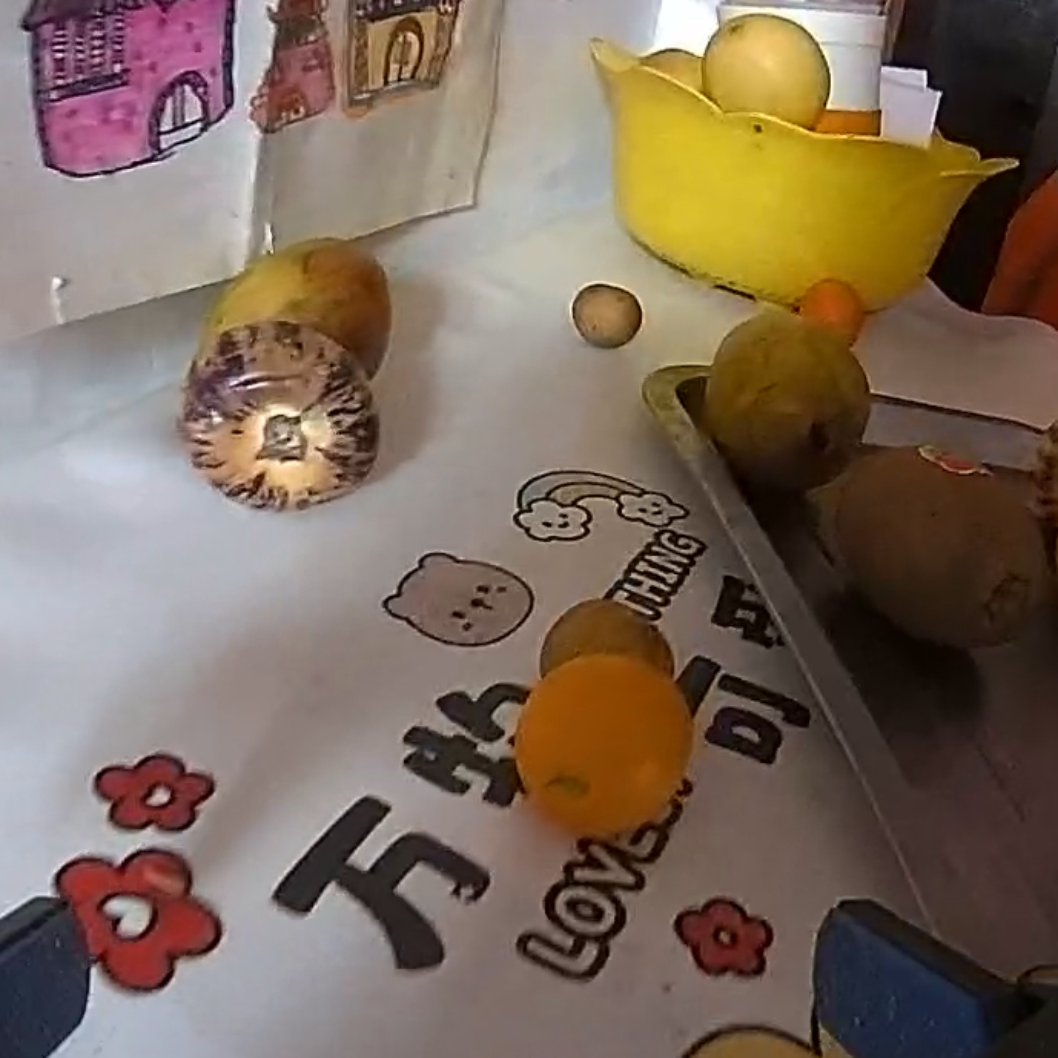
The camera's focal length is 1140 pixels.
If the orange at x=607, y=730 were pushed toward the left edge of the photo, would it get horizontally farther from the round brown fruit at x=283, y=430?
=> No.
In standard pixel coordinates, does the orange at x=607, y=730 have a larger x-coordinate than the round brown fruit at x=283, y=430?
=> Yes.
